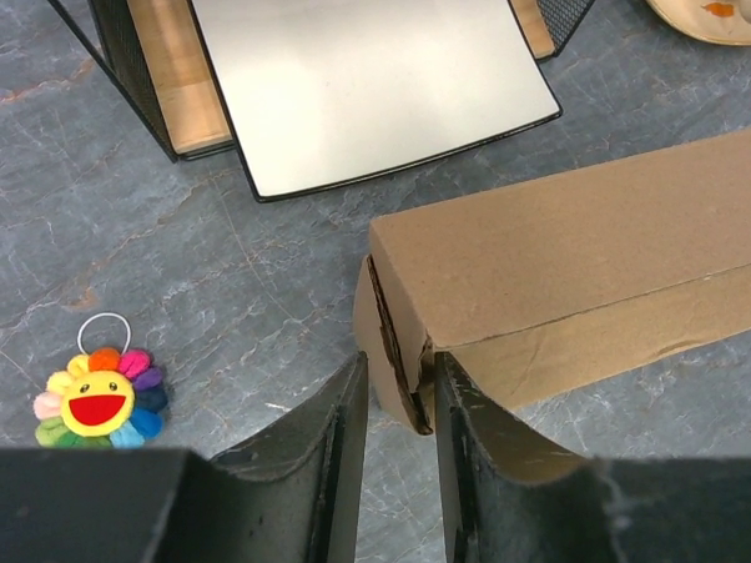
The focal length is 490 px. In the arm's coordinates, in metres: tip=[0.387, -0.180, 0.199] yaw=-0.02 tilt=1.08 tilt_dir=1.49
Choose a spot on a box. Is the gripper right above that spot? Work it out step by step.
Box: pixel (562, 281)
Going straight down, the gripper lands at: (393, 367)
Gap right in the picture ≈ 0.053 m
Gap up in the picture ≈ 0.027 m
Picture right, in the arm's axes = (cos(yaw), sin(yaw)) = (cos(-0.02), sin(-0.02)) = (1.000, -0.020)
Picture up, in the arm's axes = (-sin(yaw), cos(yaw)) = (0.020, 1.000)
Move = gap right × picture right + gap up × picture up = 0.053 × (1.000, -0.020) + 0.027 × (0.020, 1.000) = (0.054, 0.026) m
Goal = tip + move = (0.387, -0.180) + (0.054, 0.026) = (0.441, -0.154) m
Length of the move = √(0.054² + 0.026²) = 0.060 m
Lined up (within 0.02 m)? 0.060 ≥ 0.02, so no
